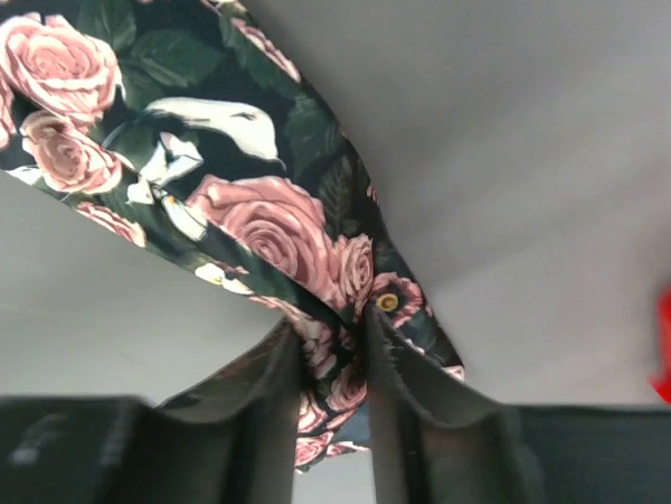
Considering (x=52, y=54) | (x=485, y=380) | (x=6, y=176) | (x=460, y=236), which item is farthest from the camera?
(x=485, y=380)

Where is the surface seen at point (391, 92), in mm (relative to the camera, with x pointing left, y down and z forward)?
(-14, -40, 110)

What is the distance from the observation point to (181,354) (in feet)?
0.49

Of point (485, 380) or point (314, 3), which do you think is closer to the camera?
point (314, 3)

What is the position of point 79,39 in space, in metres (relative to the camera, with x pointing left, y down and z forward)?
(0.051, -0.042, 0.088)

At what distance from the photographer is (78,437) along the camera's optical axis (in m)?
0.03

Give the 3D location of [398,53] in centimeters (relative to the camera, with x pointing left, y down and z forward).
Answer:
(-1.5, -4.8, 10.5)

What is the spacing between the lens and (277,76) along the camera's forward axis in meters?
0.10

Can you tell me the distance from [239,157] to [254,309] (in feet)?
0.19

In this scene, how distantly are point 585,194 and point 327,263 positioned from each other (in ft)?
0.28

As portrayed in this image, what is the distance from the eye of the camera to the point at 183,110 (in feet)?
0.31

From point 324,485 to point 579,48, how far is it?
20.4 cm

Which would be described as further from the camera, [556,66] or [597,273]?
[597,273]

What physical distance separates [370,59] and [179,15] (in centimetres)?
4.3

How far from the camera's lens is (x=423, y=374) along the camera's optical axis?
0.09 metres

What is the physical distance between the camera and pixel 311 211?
10.9cm

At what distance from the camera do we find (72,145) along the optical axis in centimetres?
9.6

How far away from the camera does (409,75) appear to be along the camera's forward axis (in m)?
0.11

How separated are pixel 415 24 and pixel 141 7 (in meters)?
0.06

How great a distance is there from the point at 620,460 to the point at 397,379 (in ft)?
0.18

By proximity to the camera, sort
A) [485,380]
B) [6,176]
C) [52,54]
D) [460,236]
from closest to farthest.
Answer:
[52,54], [6,176], [460,236], [485,380]

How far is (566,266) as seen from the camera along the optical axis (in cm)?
15.1

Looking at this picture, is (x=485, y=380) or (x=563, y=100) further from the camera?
(x=485, y=380)
